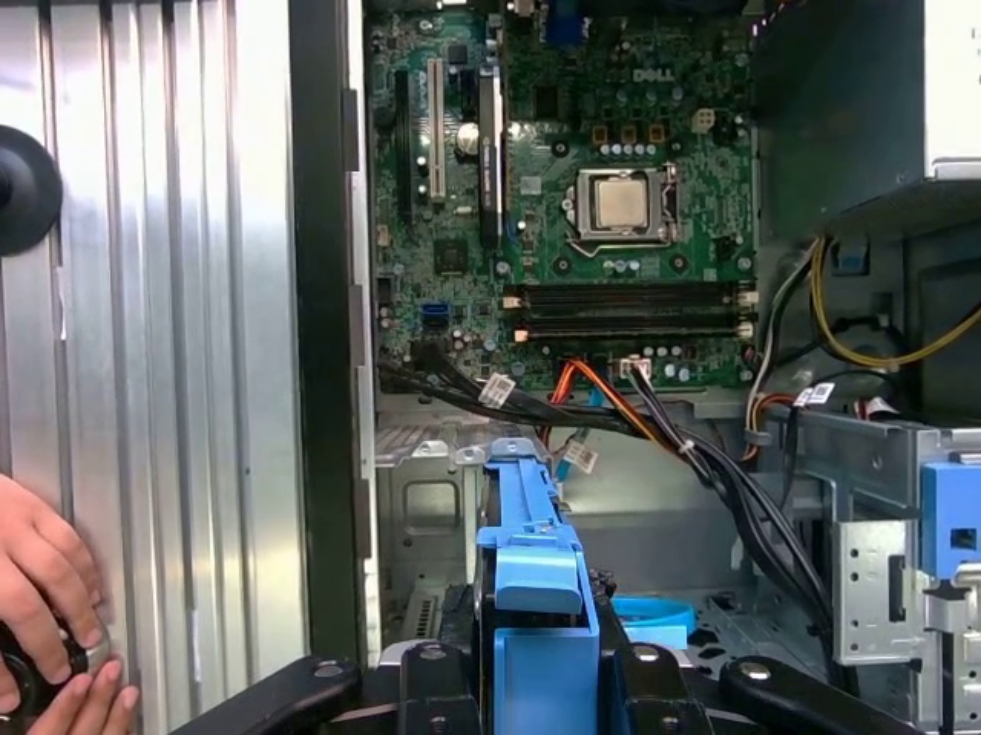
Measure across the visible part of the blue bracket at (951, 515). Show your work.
Actual size ≈ 4.8 cm
Opposite edges: (951, 463), (951, 578)
Size in pixels = 578 - 463 = 115 px
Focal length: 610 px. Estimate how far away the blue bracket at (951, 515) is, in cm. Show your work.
Distance from the camera = focal length · actual size / size in pixels = 610 · 4.8 / 115 = 25.5 cm
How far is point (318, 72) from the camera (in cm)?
22.9
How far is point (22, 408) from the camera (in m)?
0.398
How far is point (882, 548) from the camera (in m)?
0.251
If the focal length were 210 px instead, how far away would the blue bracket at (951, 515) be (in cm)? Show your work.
Distance from the camera = focal length · actual size / size in pixels = 210 · 4.8 / 115 = 8.8 cm
